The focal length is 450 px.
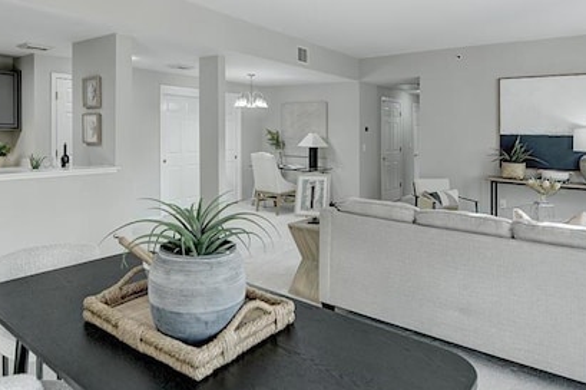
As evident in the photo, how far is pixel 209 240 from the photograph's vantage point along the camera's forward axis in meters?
1.21

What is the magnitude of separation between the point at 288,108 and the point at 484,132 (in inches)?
136

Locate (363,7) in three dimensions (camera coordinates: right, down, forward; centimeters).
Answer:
(69, -183, 432)

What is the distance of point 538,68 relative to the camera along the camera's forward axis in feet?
18.8

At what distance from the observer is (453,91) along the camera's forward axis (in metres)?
6.39

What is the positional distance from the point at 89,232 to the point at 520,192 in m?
5.23

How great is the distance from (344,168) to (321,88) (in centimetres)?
145

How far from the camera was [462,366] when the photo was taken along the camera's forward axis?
3.80ft

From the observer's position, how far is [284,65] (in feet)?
18.3

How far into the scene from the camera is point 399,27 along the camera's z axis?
513 centimetres

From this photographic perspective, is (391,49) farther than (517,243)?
Yes

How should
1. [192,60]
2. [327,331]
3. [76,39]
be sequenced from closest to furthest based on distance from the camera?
[327,331] < [76,39] < [192,60]

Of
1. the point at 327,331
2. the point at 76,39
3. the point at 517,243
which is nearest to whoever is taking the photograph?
the point at 327,331

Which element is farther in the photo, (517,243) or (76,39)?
(76,39)

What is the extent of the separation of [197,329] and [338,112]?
6732 millimetres

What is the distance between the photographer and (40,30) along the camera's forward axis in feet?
12.1

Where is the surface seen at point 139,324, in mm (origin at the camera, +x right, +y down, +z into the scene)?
(-418, 350, 1244)

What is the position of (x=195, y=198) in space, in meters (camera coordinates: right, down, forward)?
(-1.55, 0.05, 7.17)

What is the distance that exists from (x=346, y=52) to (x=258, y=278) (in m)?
4.04

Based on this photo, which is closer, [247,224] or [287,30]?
[287,30]

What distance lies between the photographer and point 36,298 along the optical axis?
1555 millimetres

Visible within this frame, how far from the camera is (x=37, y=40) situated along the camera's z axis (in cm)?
411

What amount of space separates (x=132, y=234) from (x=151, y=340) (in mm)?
3481
